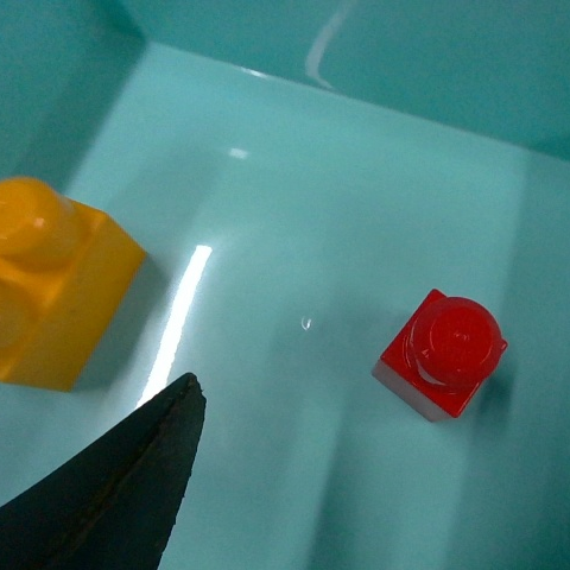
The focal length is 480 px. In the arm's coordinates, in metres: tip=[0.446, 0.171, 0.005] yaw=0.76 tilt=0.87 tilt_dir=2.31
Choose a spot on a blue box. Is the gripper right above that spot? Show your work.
Blue box: at (382, 71)
Going straight down, the gripper lands at: (374, 430)
Gap right in the image ≈ 0.002 m
Gap up in the image ≈ 0.139 m
Image right, in the arm's axes = (cos(yaw), sin(yaw)) = (cos(0.76), sin(0.76)) = (0.725, 0.689)
Image up, in the arm's axes = (-sin(yaw), cos(yaw)) = (-0.689, 0.725)
Move = gap right × image right + gap up × image up = 0.002 × (0.725, 0.689) + 0.139 × (-0.689, 0.725) = (-0.094, 0.102) m
Goal = tip + move = (0.446, 0.171) + (-0.094, 0.102) = (0.352, 0.273) m
Distance to move = √((-0.094)² + 0.102²) = 0.139 m
Lined up (within 0.02 m)? 0.139 ≥ 0.02, so no
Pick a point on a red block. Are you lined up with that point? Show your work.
Red block: at (442, 352)
Going straight down, the gripper lands at: (374, 430)
Gap right in the image ≈ 0.014 m
Gap up in the image ≈ 0.017 m
Image right, in the arm's axes = (cos(yaw), sin(yaw)) = (cos(0.76), sin(0.76)) = (0.725, 0.689)
Image up, in the arm's axes = (-sin(yaw), cos(yaw)) = (-0.689, 0.725)
Move = gap right × image right + gap up × image up = 0.014 × (0.725, 0.689) + 0.017 × (-0.689, 0.725) = (-0.002, 0.022) m
Goal = tip + move = (0.446, 0.171) + (-0.002, 0.022) = (0.444, 0.193) m
Distance to move = √((-0.002)² + 0.022²) = 0.022 m
Lined up (within 0.02 m)? 0.022 ≥ 0.02, so no
